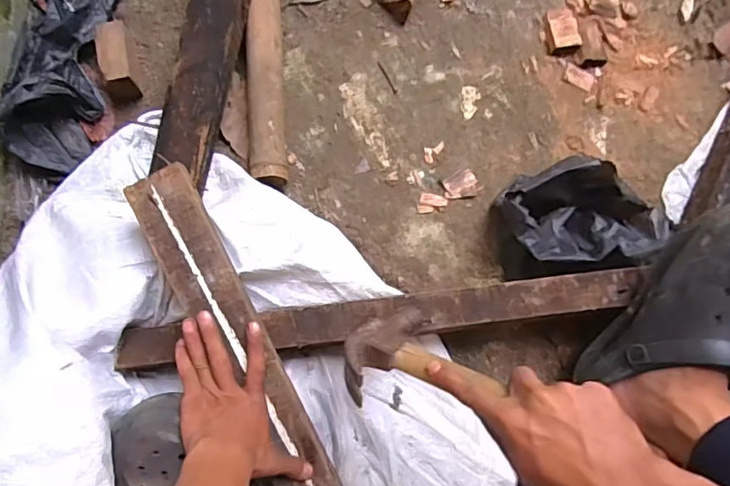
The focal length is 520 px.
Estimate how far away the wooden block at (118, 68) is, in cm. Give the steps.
Edges: (108, 22), (127, 105)
True span ≈ 10.5 cm
Apparent span = √((127 - 108)² + (105 - 22)²) = 85 px
Distance from the camera = focal length · true span / apparent span = 520 · 10.5 / 85 = 64.2 cm
